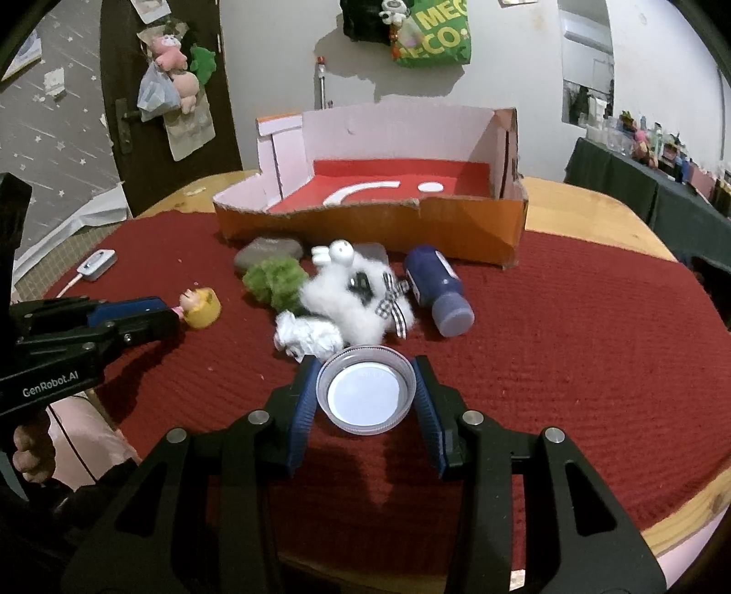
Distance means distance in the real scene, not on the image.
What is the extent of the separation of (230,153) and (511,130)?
166.2 centimetres

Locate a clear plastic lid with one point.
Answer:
(367, 389)

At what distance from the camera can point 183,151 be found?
1.052 meters

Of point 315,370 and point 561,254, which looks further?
point 561,254

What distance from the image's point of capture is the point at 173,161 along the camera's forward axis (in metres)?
1.022

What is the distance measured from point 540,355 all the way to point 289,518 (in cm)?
14.7

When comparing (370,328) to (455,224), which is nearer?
(370,328)

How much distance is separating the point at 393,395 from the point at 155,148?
4.646ft

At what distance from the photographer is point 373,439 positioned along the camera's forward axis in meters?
0.109

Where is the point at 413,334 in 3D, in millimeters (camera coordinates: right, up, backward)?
(27, -24, -155)

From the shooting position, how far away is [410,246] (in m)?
0.203

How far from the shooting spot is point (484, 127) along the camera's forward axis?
29.1cm

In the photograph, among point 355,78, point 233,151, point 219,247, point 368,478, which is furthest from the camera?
point 233,151

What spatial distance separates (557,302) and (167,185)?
4.796ft

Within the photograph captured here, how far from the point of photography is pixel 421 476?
0.094 meters

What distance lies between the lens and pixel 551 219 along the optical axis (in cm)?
26.9

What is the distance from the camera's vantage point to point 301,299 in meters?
0.138

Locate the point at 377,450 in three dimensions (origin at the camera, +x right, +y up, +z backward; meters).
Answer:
(0.005, -0.067, -0.105)
